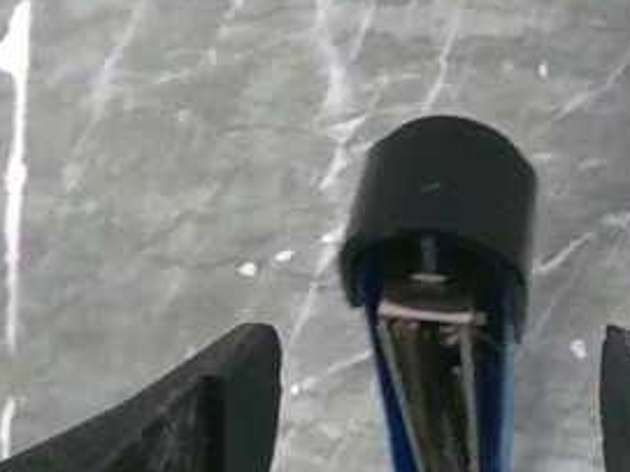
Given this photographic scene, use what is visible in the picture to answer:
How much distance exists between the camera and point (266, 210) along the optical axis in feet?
0.938

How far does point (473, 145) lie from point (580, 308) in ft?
0.443

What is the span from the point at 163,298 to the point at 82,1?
87 mm

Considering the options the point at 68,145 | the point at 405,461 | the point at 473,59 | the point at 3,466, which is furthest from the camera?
the point at 68,145

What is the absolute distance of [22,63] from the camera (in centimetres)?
30.1

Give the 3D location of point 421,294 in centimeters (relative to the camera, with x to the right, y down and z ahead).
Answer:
(1.5, 0.8, 14.0)

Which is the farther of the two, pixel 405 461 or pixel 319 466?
pixel 319 466

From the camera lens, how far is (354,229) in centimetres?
14.1

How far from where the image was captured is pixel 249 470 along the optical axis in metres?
0.143

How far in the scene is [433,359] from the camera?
15.4 centimetres

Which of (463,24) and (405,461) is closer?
(405,461)

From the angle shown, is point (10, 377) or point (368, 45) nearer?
point (368, 45)

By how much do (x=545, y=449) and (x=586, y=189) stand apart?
0.236 ft

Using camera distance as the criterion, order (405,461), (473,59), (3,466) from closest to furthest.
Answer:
(3,466) < (405,461) < (473,59)

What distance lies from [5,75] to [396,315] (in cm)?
19.7

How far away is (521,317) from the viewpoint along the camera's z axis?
0.153m

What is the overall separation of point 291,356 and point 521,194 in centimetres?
15.3

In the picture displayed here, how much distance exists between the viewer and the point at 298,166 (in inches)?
11.14

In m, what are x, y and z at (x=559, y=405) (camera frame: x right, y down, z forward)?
(0.066, 0.046, 0.268)

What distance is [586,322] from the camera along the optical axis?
0.870 ft

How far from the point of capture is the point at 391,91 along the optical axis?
275 mm

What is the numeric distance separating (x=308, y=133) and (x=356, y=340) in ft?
0.192

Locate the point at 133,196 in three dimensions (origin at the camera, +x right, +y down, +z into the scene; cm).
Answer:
(-5.0, -1.1, 29.5)
